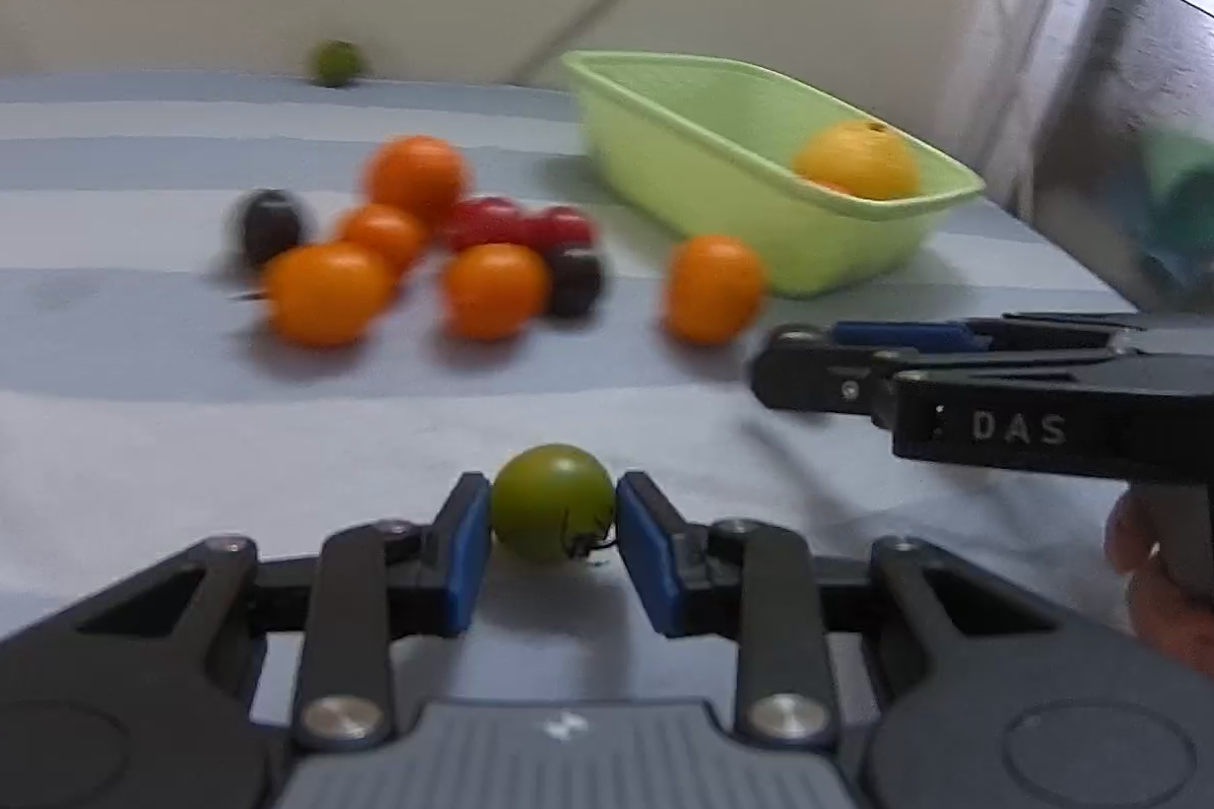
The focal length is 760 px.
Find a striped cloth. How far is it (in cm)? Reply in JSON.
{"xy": [7, 385], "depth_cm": 16.2}
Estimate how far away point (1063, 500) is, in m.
0.22
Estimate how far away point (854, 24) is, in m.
0.56
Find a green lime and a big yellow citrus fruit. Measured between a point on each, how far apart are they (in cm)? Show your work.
Green lime: pixel (554, 494), depth ≈ 14.6 cm
Big yellow citrus fruit: pixel (864, 159), depth ≈ 31.8 cm
Gap across the image ≈ 17.3 cm
Depth gap = 31.8 - 14.6 = 17.2 cm
Straight-line distance = √(gap across the image² + depth gap²) = √(17.3² + 17.2²) = 24.4 cm
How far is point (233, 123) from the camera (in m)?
0.33
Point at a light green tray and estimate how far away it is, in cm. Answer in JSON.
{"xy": [695, 141], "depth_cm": 28.1}
